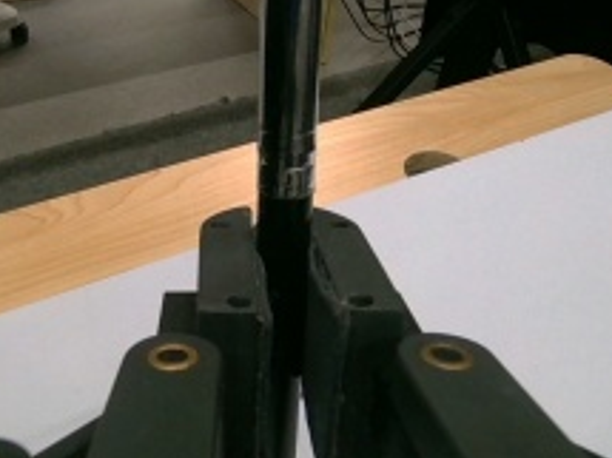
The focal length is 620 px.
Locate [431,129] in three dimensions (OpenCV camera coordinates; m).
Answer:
(0.093, -0.076, 0.487)

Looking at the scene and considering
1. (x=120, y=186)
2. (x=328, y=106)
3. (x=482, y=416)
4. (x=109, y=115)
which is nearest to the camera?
(x=482, y=416)

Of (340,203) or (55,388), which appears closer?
(55,388)

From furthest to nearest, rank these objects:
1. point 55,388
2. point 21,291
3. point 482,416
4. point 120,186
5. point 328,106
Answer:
point 328,106 > point 120,186 > point 21,291 > point 55,388 > point 482,416

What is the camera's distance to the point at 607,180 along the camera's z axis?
1.416 feet

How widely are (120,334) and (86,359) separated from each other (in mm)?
21

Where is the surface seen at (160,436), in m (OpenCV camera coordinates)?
(-0.014, 0.020, 0.057)

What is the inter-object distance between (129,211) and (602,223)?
0.940 feet

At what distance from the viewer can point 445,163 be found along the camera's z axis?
1.506 ft

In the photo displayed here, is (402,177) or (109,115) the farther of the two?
(109,115)

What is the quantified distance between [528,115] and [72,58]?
1.41 meters

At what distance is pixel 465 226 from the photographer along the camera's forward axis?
38.0cm

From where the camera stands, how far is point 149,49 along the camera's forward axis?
1.68 metres

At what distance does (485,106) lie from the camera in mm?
519

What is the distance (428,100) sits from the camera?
0.52 m

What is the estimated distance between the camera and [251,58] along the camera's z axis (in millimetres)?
1710

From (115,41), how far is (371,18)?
790 mm

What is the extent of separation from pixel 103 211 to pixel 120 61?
1.38 meters

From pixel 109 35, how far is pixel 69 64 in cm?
18.8

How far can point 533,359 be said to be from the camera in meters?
0.32

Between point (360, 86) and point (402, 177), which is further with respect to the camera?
point (360, 86)

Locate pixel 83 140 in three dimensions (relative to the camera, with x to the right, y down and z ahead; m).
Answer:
(-0.511, -0.204, 1.361)

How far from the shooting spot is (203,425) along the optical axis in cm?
5.9
